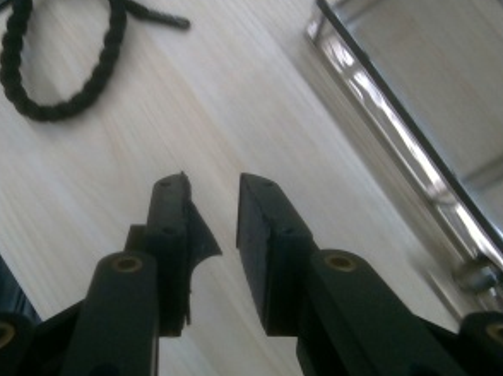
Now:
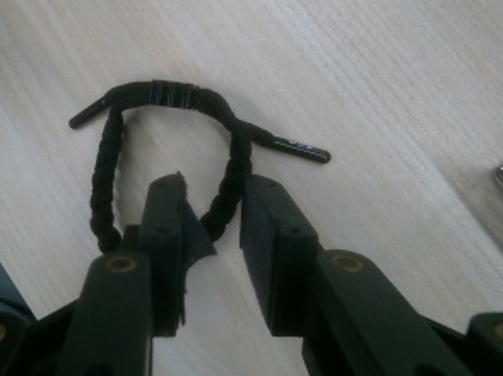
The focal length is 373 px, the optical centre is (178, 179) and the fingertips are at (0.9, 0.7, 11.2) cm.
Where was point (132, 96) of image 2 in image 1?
out of view
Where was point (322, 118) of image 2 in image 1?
out of view
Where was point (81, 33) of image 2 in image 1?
out of view
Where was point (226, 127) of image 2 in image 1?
[110, 2]
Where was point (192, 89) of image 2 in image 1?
out of view
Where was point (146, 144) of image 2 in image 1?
[52, 24]
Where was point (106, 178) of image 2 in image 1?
[14, 53]
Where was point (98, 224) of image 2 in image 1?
[10, 92]
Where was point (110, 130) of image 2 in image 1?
[20, 6]
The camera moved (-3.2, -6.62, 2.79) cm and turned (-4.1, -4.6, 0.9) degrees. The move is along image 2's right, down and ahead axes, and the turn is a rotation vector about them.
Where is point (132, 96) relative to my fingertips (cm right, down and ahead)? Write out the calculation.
Same point in image 1: out of view, so can't triangulate
Depth by eye ≈ 12.5 cm
Right of the camera = (x - centre x) × depth / focal length = (132 - 178) × 12.5 / 373 = -1.5 cm
Down from the camera = (y - centre y) × depth / focal length = (96 - 179) × 12.5 / 373 = -2.8 cm
Offset = (right, down, depth) - fingertips = (-1.5, -2.8, 12.5) - (0.9, 0.7, 11.2) = (-2.4, -3.5, 1.3) cm
Between the fingers? no
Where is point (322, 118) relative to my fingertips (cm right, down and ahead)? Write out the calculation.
Same point in image 1: out of view, so can't triangulate
Depth by eye ≈ 11.8 cm
Right of the camera = (x - centre x) × depth / focal length = (322 - 178) × 11.8 / 373 = 4.6 cm
Down from the camera = (y - centre y) × depth / focal length = (118 - 179) × 11.8 / 373 = -1.9 cm
Offset = (right, down, depth) - fingertips = (4.6, -1.9, 11.8) - (0.9, 0.7, 11.2) = (3.7, -2.6, 0.6) cm
Between the fingers? no
